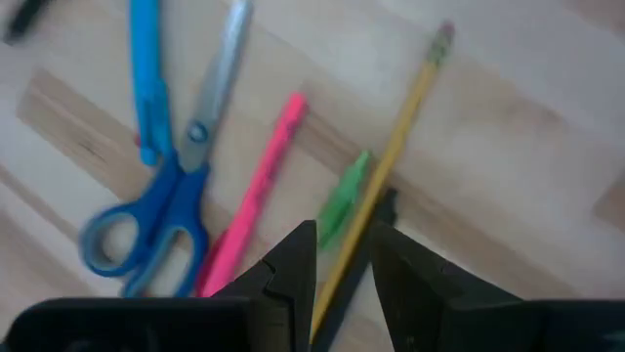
[request] If something were placed exactly halfway between the yellow pencil located at (x=439, y=49) and the pink highlighter located at (x=229, y=248), would it appear to the left of the yellow pencil located at (x=439, y=49)?
[reply] yes
[request] If the camera pans steadily, which direction, left or right, keeps the yellow pencil located at (x=439, y=49) in view the longest?
[reply] right
[request] If the blue scissors located at (x=163, y=211) stays put and the green pen located at (x=333, y=218) is nudged so they separate, which way is the green pen located at (x=333, y=218) nudged, right or left, as the camera sees it?
[reply] right
[request] After rotating the image 180 degrees, would the black pen located at (x=20, y=30) be shown lower than the green pen located at (x=333, y=218)?
[reply] yes
[request] Taking the blue scissors located at (x=163, y=211) as zero, is the gripper's sideways error toward the camera's right or left?
[reply] right
[request] A horizontal line sweeps down the photo from the top edge. Which of the green pen located at (x=333, y=218) or the yellow pencil located at (x=439, y=49) does it touch first?
[reply] the yellow pencil
